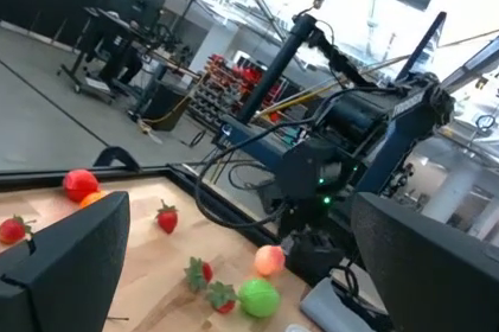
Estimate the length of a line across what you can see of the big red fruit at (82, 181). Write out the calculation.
True span ≈ 4.5 cm
Opposite edges: (65, 193), (93, 175)
Span in the image = √((93 − 65)² + (193 − 175)²) = 33 px
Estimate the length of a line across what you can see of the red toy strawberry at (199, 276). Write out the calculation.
True span ≈ 4.0 cm
Opposite edges: (199, 259), (199, 291)
Span in the image = 291 − 259 = 32 px
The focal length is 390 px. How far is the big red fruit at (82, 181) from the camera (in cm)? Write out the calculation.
Depth = focal length × true span / span in the image = 390 × 4.5 / 33 = 53.2 cm
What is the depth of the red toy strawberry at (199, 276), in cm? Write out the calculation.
Depth = focal length × true span / span in the image = 390 × 4.0 / 32 = 48.8 cm
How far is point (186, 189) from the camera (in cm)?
82.7
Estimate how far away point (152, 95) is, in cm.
432.5
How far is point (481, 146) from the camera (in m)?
4.163
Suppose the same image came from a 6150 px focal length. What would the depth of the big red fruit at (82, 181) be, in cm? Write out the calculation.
Depth = focal length × true span / span in the image = 6150 × 4.5 / 33 = 838.6 cm
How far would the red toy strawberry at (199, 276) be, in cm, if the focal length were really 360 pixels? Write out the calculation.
Depth = focal length × true span / span in the image = 360 × 4.0 / 32 = 45.0 cm
